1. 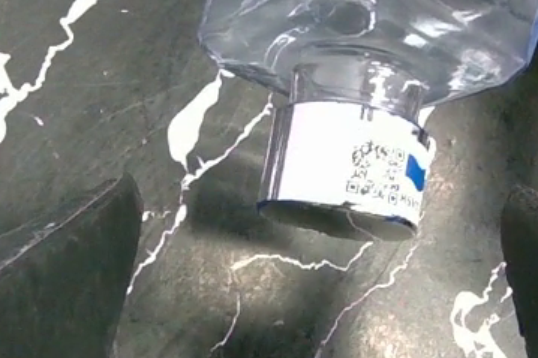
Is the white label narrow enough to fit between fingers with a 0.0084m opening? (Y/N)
N
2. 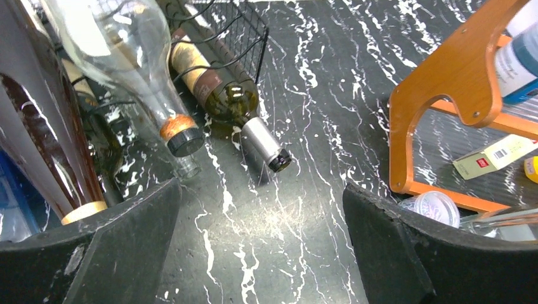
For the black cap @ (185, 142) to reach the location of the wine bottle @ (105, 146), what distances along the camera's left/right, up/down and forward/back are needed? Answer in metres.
0.114m to the left, 0.001m down, 0.090m forward
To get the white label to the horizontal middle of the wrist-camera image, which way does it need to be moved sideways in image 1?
left
